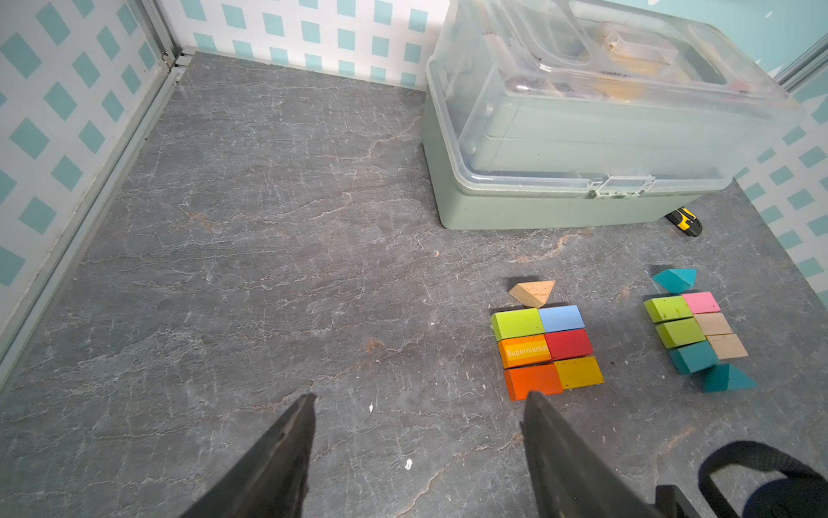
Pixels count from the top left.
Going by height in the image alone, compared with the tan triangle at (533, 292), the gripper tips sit lower.
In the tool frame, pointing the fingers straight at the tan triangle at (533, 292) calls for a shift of 14.6 cm to the right and 12.0 cm down.
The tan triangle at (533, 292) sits 30.7 cm from the gripper's fingertips.
